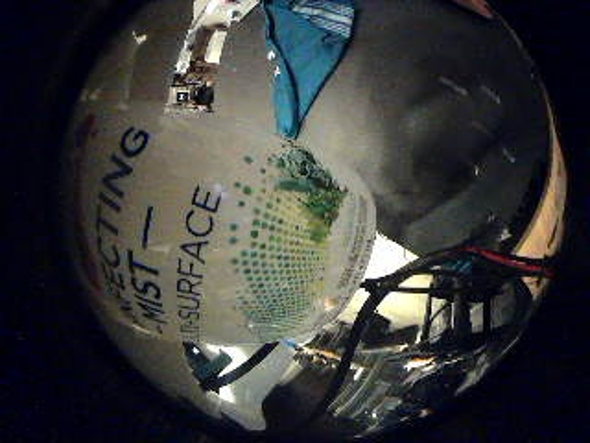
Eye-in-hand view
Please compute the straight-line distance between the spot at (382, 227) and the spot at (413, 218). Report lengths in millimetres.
Straight line: 70 millimetres.
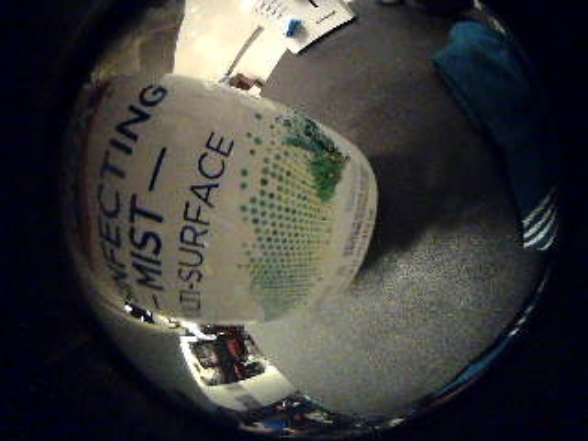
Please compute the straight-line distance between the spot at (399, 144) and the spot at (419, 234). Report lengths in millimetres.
Straight line: 60 millimetres.
